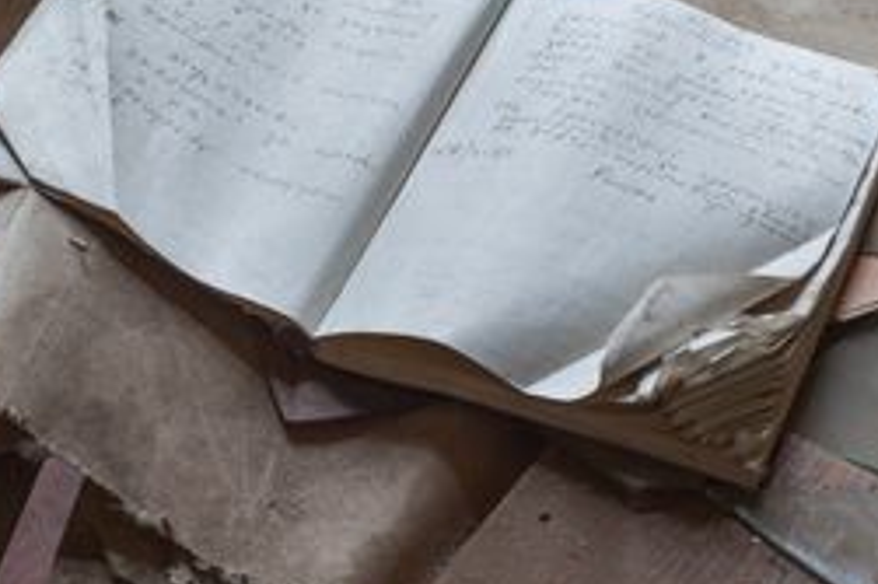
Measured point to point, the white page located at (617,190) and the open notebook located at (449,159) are 6.6 cm apart.
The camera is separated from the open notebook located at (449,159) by 101.2 cm.
